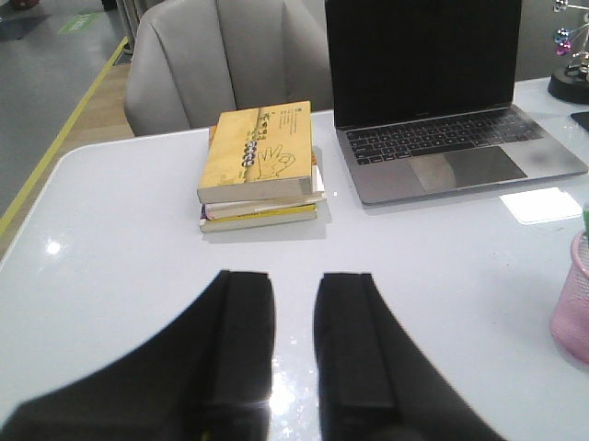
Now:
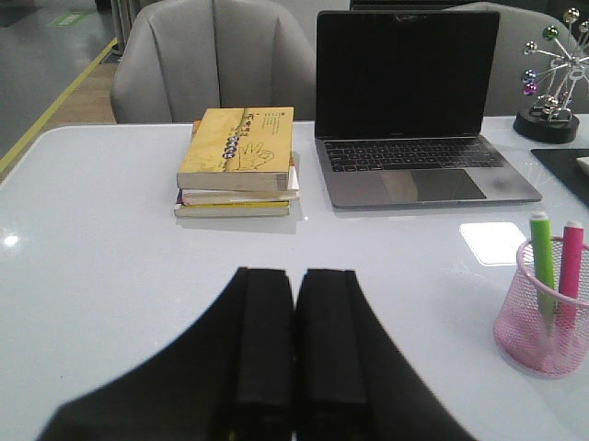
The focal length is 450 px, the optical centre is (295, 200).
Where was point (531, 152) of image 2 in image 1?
[571, 117]
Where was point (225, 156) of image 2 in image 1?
[245, 164]
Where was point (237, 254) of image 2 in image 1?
[268, 265]
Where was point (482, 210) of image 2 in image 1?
[525, 189]
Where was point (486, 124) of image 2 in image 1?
[518, 92]
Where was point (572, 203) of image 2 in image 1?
out of view
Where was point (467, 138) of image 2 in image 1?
[499, 109]
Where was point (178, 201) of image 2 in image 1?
[202, 216]
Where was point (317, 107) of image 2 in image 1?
[335, 94]
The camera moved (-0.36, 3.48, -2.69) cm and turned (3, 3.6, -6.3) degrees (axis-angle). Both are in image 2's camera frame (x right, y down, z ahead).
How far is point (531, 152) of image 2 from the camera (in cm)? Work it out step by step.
Match in image 1: (571, 117)
Lens distortion: small
With the camera's turn undone = (571, 117) rotated by (-3, -3.6, 6.3) degrees = (538, 171)
Disparity in y = 171 − 152 = 19 px
Pixels from centre = 171 − 200 = -29 px
Depth = (focal length × move down − pixels from centre × move ahead) ÷ disparity = (450 × 3.48 − (-29) × (-2.69)) ÷ 19 = (1566 − 78.01) ÷ 19 = 1487.99 ÷ 19 = 78.3 cm
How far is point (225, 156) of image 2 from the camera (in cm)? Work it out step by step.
Match in image 1: (245, 164)
Lens distortion: small
With the camera's turn undone = (245, 164) rotated by (-3, -3.6, 6.3) degrees = (219, 181)
Disparity in y = 181 − 156 = 25 px
Pixels from centre = 181 − 200 = -19 px
Depth = (focal length × move down − pixels from centre × move ahead) ÷ disparity = (450 × 3.48 − (-19) × (-2.69)) ÷ 25 = (1566 − 51.11) ÷ 25 = 1514.89 ÷ 25 = 60.6 cm
